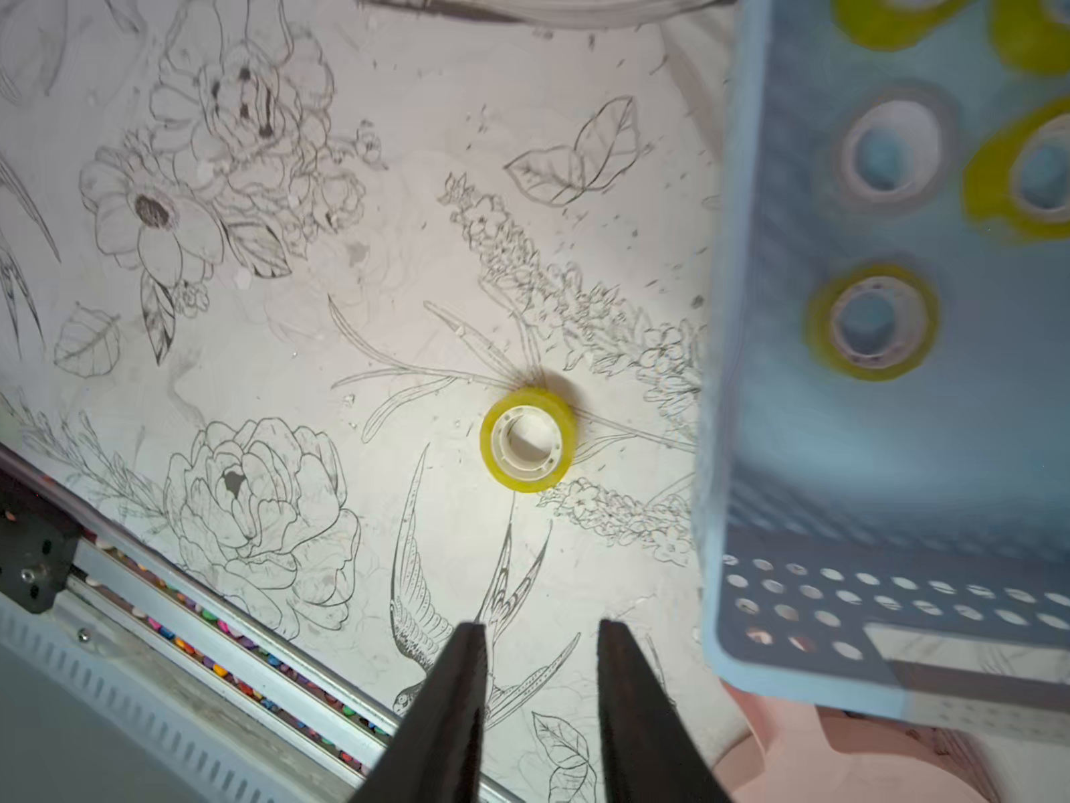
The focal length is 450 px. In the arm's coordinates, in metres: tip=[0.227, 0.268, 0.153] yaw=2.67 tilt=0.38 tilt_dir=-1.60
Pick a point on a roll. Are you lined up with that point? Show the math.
Roll: pixel (527, 430)
Where the gripper would land: (590, 463)
Gap right in the picture ≈ -0.034 m
Gap up in the picture ≈ 0.015 m
Picture right, in the arm's axes = (cos(yaw), sin(yaw)) = (cos(2.67), sin(2.67)) = (-0.891, 0.454)
Picture up, in the arm's axes = (-sin(yaw), cos(yaw)) = (-0.454, -0.891)
Move = gap right * picture right + gap up * picture up = -0.034 * (-0.891, 0.454) + 0.015 * (-0.454, -0.891) = (0.023, -0.029) m
Target = tip + move = (0.227, 0.268) + (0.023, -0.029) = (0.250, 0.239) m
Length of the move = sqrt(0.023^2 + (-0.029)^2) = 0.037 m
Lined up (within 0.02 m)? 0.037 >= 0.02, so no
